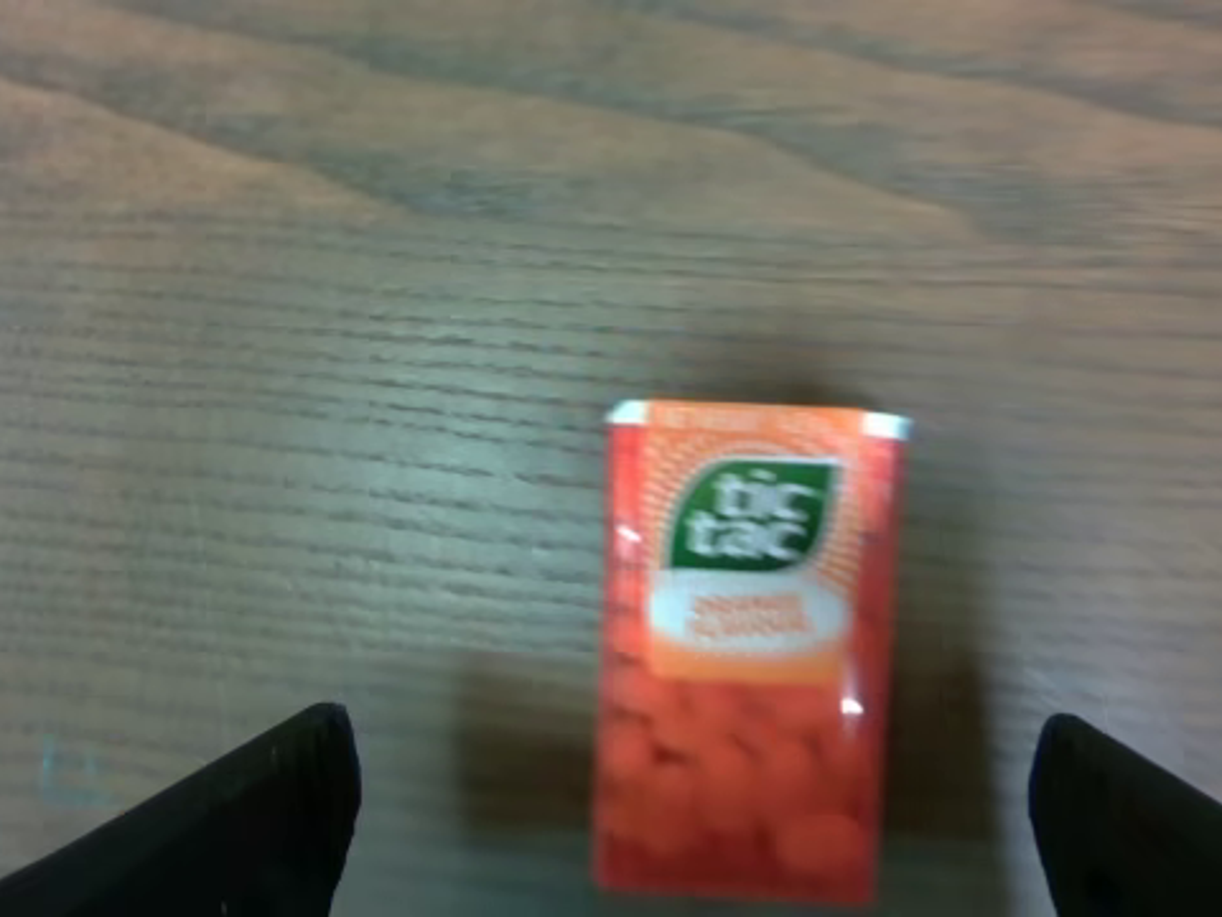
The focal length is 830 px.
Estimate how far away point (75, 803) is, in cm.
12.1
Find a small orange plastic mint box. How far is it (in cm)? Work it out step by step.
Location: (754, 485)
Endpoints: (603, 641), (888, 659)
Span in the image = √((888 - 603)² + (659 - 641)²) = 286 px
Physical span ≈ 3.6 cm
Depth = focal length × physical span / span in the image = 830 × 3.6 / 286 = 10.4 cm
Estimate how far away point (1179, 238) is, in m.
0.12
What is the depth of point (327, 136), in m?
0.12
